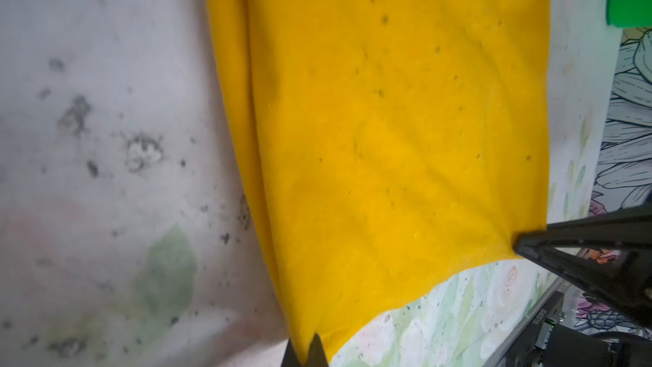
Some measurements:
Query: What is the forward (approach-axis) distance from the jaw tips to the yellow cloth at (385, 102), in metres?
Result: Approx. 0.046 metres
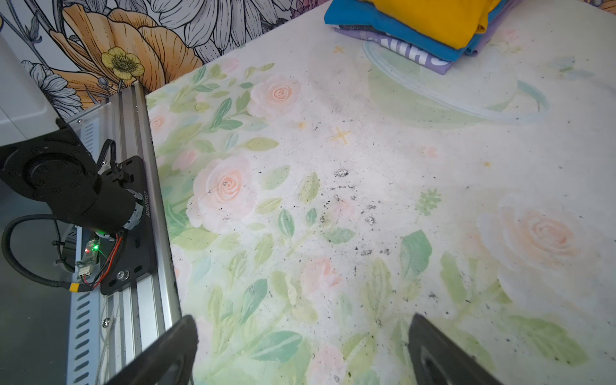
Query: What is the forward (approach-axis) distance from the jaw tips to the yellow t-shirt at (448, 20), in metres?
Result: Approx. 0.282 metres
